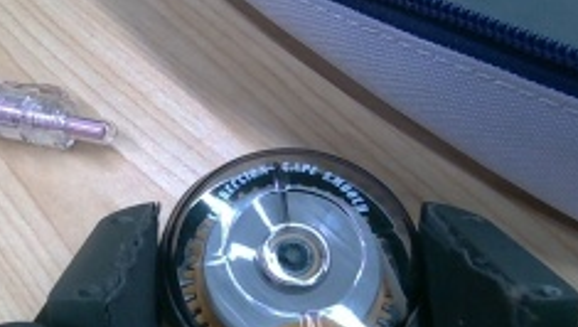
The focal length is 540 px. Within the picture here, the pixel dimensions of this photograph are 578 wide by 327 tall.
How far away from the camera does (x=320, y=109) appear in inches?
5.43

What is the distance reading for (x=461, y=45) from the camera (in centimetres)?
9.5

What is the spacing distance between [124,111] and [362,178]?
2.75 inches

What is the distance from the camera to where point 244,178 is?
9.2cm

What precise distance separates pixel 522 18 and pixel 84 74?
4.62 inches

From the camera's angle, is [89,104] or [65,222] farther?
[89,104]

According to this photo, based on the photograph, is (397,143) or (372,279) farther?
(397,143)

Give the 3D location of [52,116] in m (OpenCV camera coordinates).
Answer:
(-0.055, -0.011, 0.121)

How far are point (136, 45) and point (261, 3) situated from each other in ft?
0.146

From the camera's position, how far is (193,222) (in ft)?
0.293

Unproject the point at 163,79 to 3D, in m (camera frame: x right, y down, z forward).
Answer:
(-0.033, -0.022, 0.141)

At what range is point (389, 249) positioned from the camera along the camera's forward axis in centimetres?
8.7

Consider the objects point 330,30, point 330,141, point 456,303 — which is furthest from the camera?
point 330,141

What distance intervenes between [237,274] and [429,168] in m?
0.063

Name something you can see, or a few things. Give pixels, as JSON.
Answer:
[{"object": "clear correction tape dispenser", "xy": [303, 325]}]

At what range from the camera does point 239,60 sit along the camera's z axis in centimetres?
14.7

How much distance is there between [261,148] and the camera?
13.0 cm

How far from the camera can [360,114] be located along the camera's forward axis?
138mm
